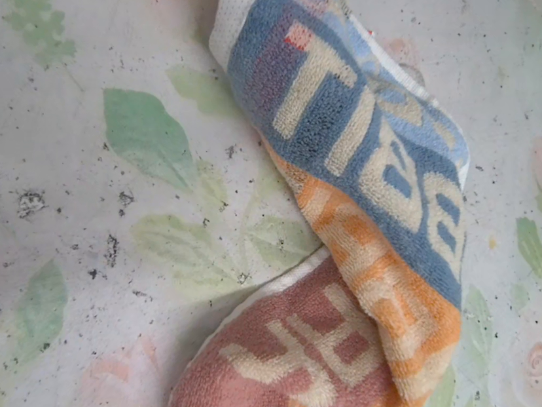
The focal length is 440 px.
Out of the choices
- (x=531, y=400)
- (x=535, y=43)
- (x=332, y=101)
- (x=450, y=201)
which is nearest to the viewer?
(x=332, y=101)

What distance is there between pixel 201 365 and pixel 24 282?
77 millimetres

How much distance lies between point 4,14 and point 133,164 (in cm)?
7.3

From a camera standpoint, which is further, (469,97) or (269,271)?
(469,97)

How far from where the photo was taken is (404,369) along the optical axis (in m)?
0.193

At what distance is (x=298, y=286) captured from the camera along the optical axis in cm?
22.4

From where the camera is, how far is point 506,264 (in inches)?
12.60

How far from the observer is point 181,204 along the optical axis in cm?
20.1

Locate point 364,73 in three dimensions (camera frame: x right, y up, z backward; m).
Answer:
(0.042, 0.055, -0.204)

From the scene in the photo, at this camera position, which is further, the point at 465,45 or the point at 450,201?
the point at 465,45

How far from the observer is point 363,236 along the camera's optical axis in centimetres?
20.4

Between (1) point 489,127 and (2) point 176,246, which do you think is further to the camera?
(1) point 489,127

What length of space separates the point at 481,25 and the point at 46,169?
0.299 metres

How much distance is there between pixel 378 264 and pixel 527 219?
0.647 feet

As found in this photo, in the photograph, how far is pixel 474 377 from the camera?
0.298 m

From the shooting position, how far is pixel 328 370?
0.639 feet

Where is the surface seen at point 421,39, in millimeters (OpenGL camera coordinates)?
(95, 98, -288)

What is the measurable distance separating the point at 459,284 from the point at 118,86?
0.177m

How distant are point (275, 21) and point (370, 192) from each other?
81mm

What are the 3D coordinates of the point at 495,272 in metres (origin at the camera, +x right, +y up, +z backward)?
(0.154, -0.045, -0.313)

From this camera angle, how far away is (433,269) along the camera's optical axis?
0.666 feet

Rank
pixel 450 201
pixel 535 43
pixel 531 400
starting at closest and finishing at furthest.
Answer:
pixel 450 201
pixel 531 400
pixel 535 43

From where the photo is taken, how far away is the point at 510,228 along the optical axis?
12.81 inches
